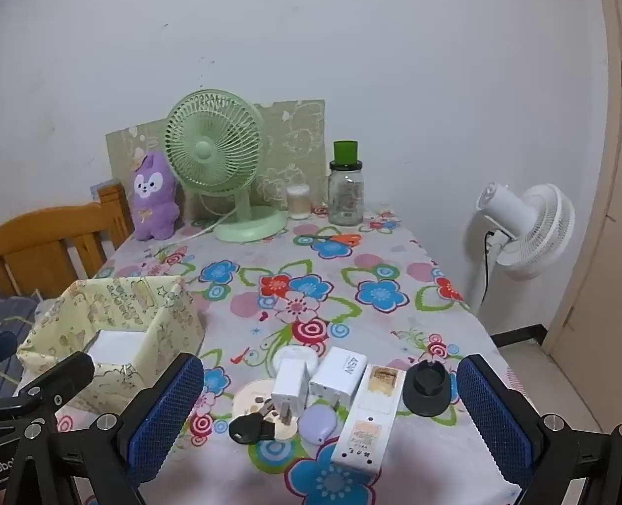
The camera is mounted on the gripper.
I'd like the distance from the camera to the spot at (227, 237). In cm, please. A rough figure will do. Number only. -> 66
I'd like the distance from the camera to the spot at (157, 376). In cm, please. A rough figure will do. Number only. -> 25
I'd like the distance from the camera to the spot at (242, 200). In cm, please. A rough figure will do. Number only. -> 67
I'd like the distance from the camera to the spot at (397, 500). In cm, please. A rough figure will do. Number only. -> 19
